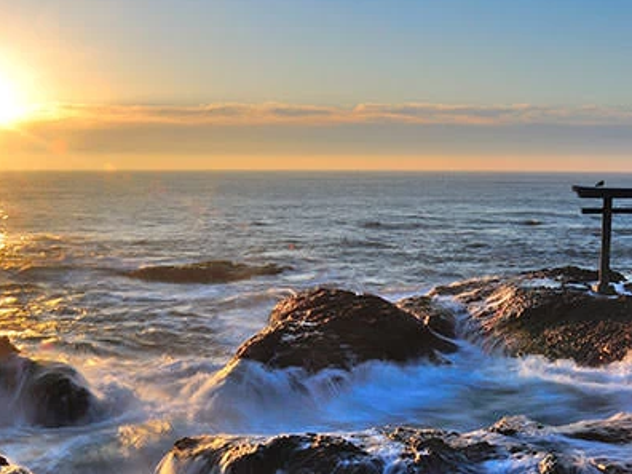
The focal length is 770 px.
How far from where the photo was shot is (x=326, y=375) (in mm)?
14145

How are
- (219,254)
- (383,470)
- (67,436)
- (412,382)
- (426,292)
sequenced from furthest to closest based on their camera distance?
1. (219,254)
2. (426,292)
3. (412,382)
4. (67,436)
5. (383,470)

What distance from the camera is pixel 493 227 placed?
5284cm

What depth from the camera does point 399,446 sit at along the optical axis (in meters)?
9.30

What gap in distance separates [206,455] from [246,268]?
2048 cm

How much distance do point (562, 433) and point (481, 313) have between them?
7.34 meters

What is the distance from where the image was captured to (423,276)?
2915cm

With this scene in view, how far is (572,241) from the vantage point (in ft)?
143

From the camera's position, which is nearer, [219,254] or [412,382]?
[412,382]

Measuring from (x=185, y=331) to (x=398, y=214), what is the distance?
47.4 m

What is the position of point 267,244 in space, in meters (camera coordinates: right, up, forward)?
(-2.59, -0.46, 41.58)

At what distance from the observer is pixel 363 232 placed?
48275mm

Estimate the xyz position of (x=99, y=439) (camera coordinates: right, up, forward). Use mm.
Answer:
(-3364, -3169, 12033)

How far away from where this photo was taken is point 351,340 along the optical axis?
1518 centimetres

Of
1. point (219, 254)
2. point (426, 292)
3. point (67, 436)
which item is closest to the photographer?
point (67, 436)

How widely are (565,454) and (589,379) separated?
500cm

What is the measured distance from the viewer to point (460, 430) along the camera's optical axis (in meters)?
12.4

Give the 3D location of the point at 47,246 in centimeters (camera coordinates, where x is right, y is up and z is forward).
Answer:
(-1434, -55, 4166)

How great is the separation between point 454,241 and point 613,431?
3186cm

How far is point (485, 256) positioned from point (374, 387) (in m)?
22.7

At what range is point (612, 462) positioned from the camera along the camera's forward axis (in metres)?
9.44

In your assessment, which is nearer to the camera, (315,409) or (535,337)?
(315,409)

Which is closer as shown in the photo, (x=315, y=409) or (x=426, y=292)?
(x=315, y=409)
